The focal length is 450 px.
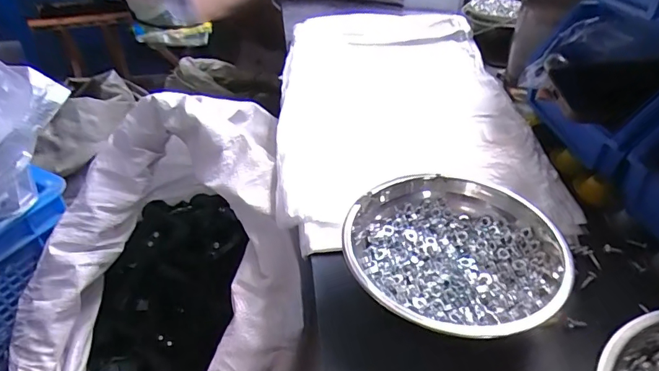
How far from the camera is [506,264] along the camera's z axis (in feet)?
1.198

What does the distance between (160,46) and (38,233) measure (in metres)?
1.120

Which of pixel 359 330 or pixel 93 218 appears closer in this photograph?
pixel 359 330

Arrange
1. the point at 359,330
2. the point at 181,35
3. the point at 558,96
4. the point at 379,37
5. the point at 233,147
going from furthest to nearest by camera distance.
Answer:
1. the point at 181,35
2. the point at 379,37
3. the point at 233,147
4. the point at 558,96
5. the point at 359,330

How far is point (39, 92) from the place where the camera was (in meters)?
0.532

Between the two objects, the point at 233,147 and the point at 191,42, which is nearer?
the point at 233,147

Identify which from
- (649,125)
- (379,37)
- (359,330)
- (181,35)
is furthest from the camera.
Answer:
(181,35)

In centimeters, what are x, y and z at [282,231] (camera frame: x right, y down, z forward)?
(-5.0, 4.9, 47.8)

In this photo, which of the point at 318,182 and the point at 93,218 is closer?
the point at 93,218

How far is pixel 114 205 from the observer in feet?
1.833

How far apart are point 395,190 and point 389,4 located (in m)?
0.706

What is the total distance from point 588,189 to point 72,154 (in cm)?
124.2

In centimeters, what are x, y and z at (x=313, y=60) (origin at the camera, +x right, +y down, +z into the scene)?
(-2.9, -21.7, 77.7)

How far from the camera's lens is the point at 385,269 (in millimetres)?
360

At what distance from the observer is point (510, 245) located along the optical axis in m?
0.375

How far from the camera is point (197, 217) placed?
77.2cm

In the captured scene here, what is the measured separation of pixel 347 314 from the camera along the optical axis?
0.371 meters

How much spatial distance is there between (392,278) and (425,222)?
3.34 inches

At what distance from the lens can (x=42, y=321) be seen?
0.526 m

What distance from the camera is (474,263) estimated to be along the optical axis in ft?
1.215

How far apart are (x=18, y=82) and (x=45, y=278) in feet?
0.775

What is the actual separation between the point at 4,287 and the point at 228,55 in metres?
1.300

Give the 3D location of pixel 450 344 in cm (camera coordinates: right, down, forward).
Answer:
(9.0, 11.8, 33.3)
